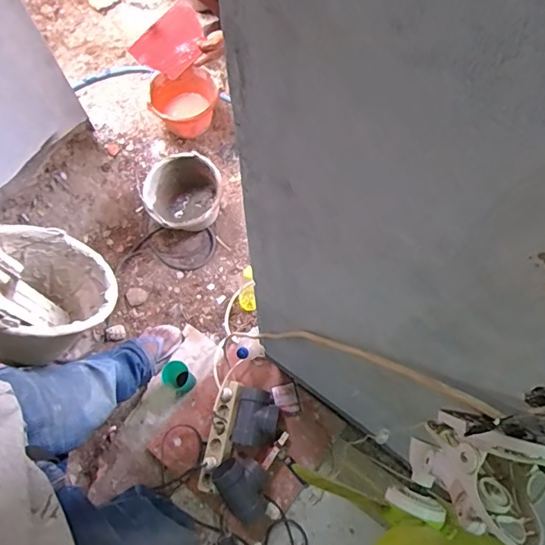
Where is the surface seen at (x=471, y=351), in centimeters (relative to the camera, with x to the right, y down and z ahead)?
(16.4, 6.5, 37.9)

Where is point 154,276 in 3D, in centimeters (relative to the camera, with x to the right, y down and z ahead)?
(-37.8, 1.2, 147.9)

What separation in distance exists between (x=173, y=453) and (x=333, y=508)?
0.447m

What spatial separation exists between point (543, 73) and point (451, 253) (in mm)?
135

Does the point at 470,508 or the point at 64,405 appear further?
the point at 64,405

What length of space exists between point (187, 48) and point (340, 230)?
43.60 inches

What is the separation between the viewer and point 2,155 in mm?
1275

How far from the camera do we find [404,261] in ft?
1.086

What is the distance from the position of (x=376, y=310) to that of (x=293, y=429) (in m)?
0.884

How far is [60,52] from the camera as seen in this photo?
1782mm

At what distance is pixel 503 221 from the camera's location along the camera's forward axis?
23.6 cm

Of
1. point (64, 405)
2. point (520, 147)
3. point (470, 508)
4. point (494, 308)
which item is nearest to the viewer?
point (520, 147)

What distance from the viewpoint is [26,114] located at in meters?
1.237

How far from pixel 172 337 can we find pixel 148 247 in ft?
1.026

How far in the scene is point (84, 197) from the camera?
153.3cm

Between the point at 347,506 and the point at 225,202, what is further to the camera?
the point at 225,202

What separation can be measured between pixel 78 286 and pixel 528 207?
866 millimetres

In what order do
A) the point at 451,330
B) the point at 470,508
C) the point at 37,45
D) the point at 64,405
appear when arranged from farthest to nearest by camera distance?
1. the point at 37,45
2. the point at 64,405
3. the point at 470,508
4. the point at 451,330

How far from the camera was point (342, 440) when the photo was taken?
3.973 feet

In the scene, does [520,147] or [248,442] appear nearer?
[520,147]

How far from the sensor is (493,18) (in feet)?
0.524

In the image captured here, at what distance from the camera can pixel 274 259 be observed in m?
0.501

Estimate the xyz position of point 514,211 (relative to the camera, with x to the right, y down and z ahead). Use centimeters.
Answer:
(11.8, -3.0, 22.5)
